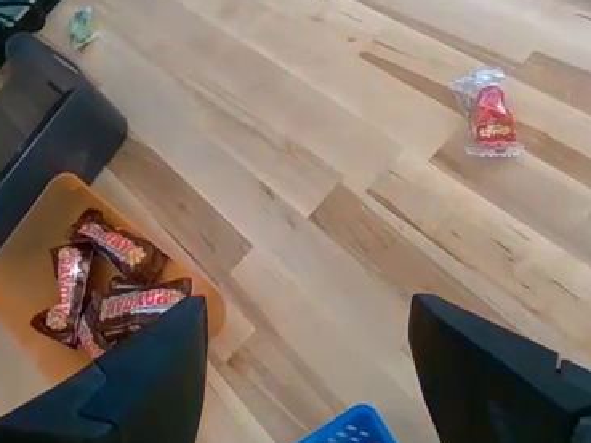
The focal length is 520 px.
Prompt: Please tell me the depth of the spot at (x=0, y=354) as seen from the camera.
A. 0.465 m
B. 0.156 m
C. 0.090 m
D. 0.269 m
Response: A.

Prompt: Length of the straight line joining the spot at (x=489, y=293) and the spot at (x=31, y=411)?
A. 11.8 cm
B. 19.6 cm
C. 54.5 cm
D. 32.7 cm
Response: D.

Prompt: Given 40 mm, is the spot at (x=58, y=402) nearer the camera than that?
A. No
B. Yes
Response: A.

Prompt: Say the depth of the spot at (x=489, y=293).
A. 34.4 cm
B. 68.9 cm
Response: A.

